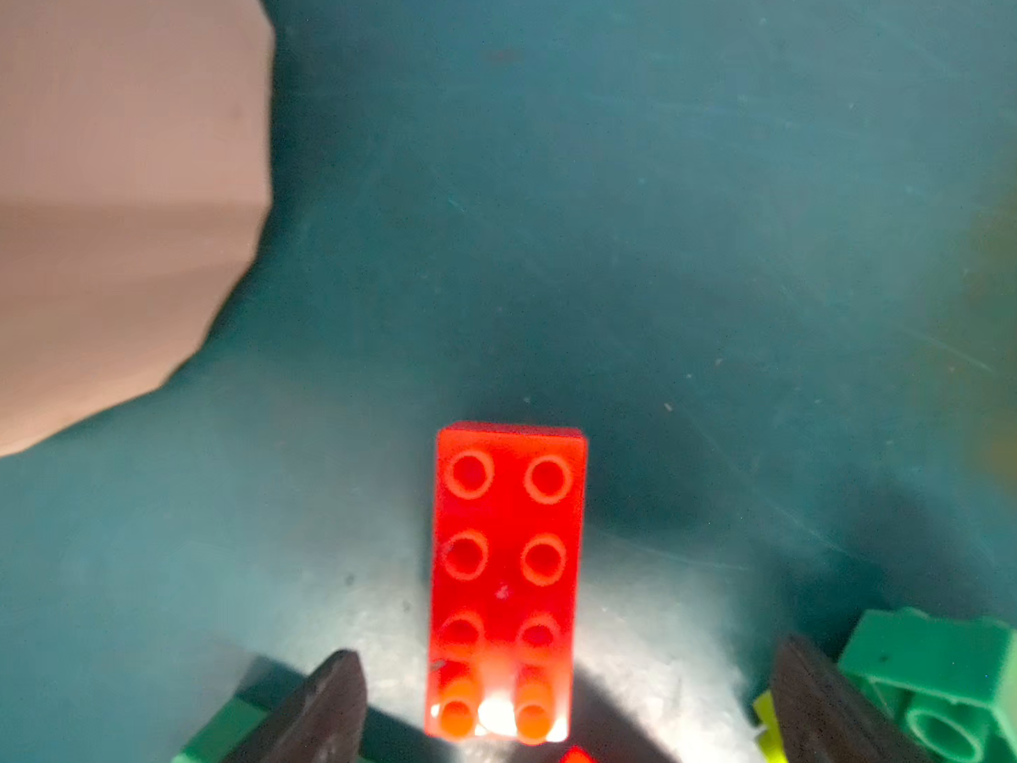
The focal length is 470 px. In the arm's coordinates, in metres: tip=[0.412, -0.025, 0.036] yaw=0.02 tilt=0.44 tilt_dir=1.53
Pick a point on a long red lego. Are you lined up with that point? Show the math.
Long red lego: at (506, 574)
Going straight down, the gripper lands at: (557, 632)
Gap right in the picture ≈ -0.012 m
Gap up in the picture ≈ 0.012 m
Picture right, in the arm's axes = (cos(yaw), sin(yaw)) = (cos(0.02), sin(0.02)) = (1.000, 0.020)
Picture up, in the arm's axes = (-sin(yaw), cos(yaw)) = (-0.020, 1.000)
Move = gap right × picture right + gap up × picture up = -0.012 × (1.000, 0.020) + 0.012 × (-0.020, 1.000) = (-0.012, 0.012) m
Goal = tip + move = (0.412, -0.025) + (-0.012, 0.012) = (0.400, -0.013) m
Distance to move = √((-0.012)² + 0.012²) = 0.017 m
Lined up (within 0.02 m)? 0.017 < 0.02, so yes
